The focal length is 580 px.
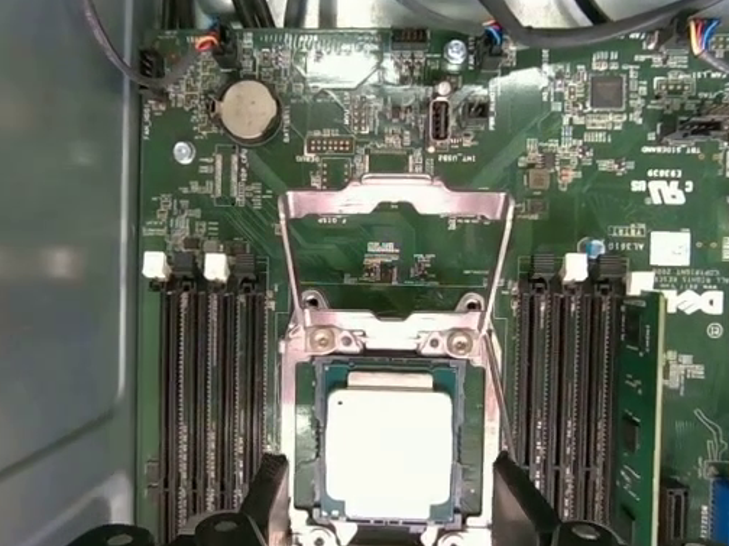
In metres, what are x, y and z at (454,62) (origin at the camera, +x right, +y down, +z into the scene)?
(0.031, -0.073, 0.199)

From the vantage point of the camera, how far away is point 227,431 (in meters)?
0.203

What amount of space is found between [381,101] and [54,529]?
16.8 centimetres

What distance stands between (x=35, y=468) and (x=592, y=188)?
0.192 m

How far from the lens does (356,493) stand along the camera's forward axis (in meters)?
0.196

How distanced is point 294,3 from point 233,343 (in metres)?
0.129

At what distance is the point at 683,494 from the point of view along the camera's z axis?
0.622 ft

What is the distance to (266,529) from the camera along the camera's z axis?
0.112 m

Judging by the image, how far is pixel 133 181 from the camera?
203mm

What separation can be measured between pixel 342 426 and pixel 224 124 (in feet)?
0.366

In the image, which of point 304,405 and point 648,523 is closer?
point 648,523

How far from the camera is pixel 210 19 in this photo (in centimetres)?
22.0

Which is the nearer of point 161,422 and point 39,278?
point 39,278

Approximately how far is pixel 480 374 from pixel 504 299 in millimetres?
27

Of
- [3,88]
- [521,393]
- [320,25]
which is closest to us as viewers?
[3,88]

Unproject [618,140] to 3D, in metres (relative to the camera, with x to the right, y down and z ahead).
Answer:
(0.087, -0.046, 0.198)

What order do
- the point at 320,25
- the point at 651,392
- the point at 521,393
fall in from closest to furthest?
the point at 651,392
the point at 521,393
the point at 320,25

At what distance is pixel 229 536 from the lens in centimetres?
9.9

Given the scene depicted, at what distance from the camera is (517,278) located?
0.199m

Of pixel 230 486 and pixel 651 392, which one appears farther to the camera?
pixel 230 486

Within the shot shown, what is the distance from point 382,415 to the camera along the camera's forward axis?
0.194m

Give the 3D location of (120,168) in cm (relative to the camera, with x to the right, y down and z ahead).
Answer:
(-8.4, -3.6, 19.6)

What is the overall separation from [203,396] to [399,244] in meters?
0.088
